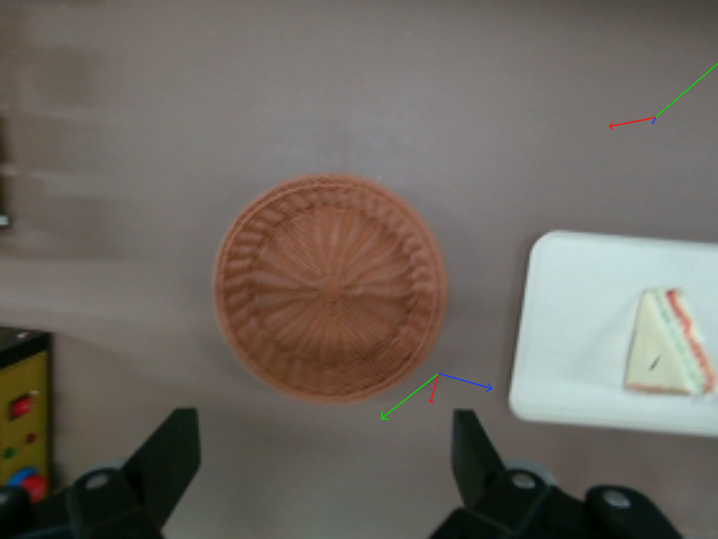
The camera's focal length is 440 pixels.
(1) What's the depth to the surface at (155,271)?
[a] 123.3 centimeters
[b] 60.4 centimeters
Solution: [b]
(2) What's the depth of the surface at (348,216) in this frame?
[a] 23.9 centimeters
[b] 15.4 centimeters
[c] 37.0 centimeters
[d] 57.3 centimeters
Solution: [d]
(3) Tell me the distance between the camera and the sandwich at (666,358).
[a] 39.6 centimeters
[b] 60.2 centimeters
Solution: [b]
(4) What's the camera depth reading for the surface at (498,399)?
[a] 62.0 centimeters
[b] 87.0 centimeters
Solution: [a]
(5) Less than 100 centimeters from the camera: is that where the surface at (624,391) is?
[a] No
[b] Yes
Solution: [b]
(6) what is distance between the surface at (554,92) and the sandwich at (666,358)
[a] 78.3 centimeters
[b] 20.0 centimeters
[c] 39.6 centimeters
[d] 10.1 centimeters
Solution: [c]
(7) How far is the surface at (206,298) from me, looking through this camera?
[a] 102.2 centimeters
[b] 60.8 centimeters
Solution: [b]
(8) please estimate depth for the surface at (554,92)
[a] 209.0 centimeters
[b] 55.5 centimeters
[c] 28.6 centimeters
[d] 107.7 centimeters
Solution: [b]
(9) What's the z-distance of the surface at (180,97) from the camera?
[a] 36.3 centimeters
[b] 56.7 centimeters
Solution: [b]
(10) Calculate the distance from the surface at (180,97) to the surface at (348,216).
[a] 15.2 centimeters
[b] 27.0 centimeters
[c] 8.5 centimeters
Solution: [b]
